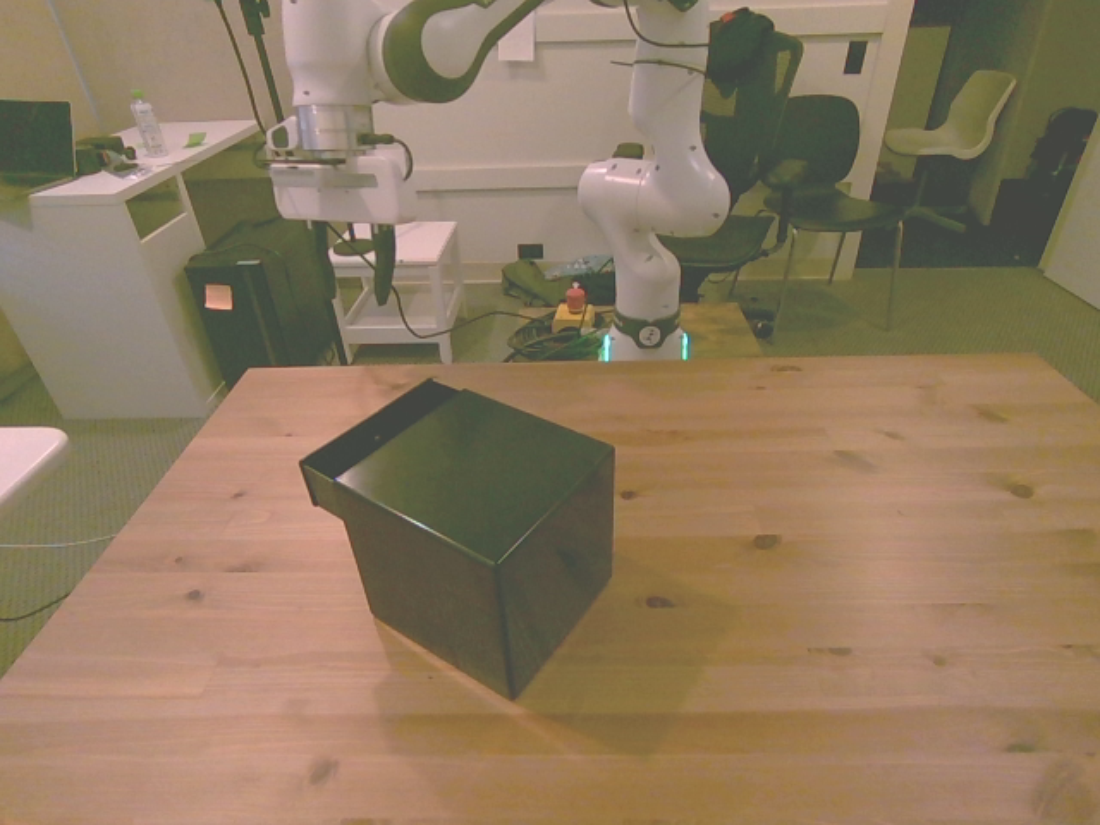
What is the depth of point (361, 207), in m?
0.77
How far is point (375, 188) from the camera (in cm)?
75.6
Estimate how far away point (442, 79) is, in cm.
70.8
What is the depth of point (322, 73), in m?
0.72
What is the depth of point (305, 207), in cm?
81.7
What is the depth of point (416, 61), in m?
0.69
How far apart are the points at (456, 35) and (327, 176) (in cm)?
21.9
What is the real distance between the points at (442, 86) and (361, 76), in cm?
10.4
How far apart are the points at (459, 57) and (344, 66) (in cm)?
12.8
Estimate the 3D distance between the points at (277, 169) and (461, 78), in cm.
26.0
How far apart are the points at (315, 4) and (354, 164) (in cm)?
15.7
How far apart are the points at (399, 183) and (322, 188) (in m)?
0.12
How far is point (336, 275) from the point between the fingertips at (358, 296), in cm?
4.7
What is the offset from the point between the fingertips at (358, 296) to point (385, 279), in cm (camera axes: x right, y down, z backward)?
4.3, -1.5, 3.4
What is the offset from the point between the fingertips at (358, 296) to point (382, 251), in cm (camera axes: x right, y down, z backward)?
4.4, -4.3, 5.6
